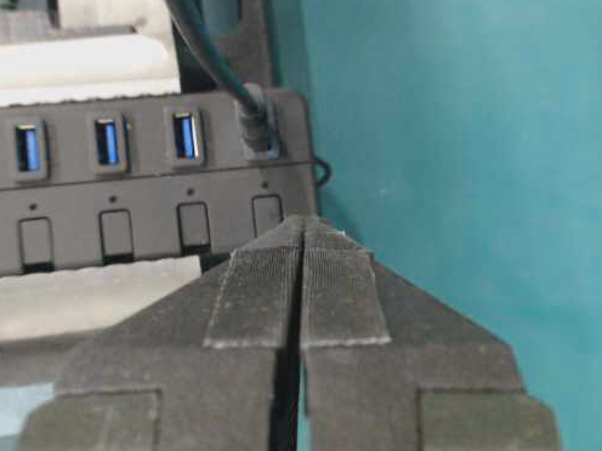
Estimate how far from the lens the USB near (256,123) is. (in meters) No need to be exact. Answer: 0.20
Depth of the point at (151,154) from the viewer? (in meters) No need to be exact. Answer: 0.22
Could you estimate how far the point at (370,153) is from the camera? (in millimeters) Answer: 279
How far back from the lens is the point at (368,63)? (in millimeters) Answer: 283
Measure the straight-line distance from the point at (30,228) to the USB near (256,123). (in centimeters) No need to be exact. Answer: 7
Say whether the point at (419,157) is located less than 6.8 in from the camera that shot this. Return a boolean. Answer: False
